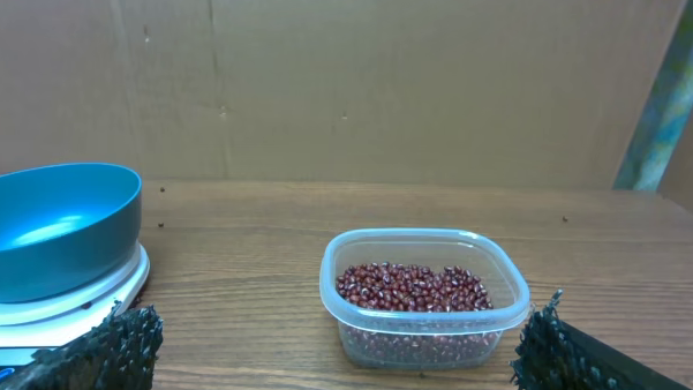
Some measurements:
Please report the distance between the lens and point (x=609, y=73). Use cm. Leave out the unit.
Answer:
56
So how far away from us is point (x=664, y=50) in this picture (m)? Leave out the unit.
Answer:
0.54
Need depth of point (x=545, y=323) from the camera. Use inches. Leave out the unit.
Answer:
3
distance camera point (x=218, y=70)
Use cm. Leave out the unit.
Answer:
55
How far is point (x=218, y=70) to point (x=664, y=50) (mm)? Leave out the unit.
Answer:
655
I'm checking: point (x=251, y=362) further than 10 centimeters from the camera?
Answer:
Yep.
